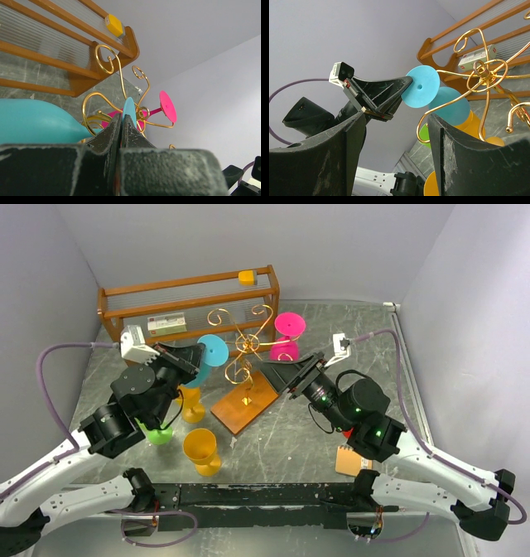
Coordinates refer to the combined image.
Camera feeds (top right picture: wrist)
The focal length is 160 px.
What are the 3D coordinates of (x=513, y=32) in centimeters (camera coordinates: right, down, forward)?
(33.6, -19.3, 47.9)

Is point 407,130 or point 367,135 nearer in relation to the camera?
point 367,135

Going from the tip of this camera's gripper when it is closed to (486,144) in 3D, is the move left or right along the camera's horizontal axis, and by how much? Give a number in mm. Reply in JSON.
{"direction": "right", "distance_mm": 42}

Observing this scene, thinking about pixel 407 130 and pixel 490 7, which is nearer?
pixel 490 7

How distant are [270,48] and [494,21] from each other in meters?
0.743

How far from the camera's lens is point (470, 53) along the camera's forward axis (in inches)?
21.25

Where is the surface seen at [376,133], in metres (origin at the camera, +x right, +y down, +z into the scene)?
(-0.123, 0.175, 0.770)

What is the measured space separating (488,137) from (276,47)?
830mm

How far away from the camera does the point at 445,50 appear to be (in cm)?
85.0

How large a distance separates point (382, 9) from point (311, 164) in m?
0.783

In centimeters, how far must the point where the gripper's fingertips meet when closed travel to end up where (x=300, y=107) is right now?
21.8

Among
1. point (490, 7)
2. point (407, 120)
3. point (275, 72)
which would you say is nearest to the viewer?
point (490, 7)

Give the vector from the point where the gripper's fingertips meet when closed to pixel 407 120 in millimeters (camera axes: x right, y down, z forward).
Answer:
(28, 104, 667)

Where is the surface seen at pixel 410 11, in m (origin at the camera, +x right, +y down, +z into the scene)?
(0.039, -0.409, 0.767)

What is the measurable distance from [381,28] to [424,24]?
0.221m

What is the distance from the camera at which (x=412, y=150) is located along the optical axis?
80.5cm

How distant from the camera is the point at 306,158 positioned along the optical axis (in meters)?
0.060

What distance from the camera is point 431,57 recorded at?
60.5 centimetres

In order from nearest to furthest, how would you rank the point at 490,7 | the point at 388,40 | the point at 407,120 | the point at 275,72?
the point at 490,7 → the point at 275,72 → the point at 388,40 → the point at 407,120

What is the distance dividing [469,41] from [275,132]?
1.034 metres

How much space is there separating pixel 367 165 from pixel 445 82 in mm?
538

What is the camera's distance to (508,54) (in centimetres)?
45.6

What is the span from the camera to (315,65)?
0.656 meters

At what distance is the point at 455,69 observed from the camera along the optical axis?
65.1 centimetres

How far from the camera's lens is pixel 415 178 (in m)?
0.515

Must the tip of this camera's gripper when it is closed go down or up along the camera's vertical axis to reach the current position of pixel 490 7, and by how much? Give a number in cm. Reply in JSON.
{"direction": "up", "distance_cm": 24.0}
